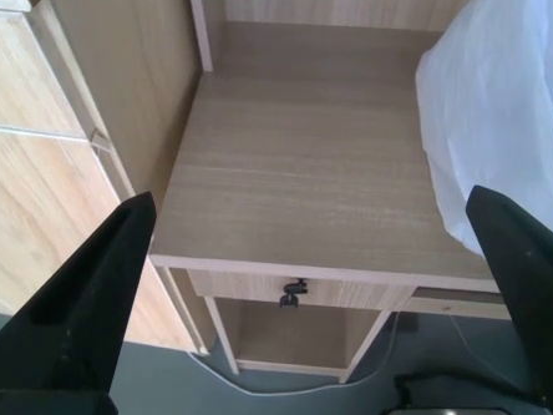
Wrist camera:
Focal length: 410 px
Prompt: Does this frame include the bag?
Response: yes

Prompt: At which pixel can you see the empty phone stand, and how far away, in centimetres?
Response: can't see any empty phone stand

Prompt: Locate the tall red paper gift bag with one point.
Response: no tall red paper gift bag visible

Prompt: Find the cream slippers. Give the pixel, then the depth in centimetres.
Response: not found

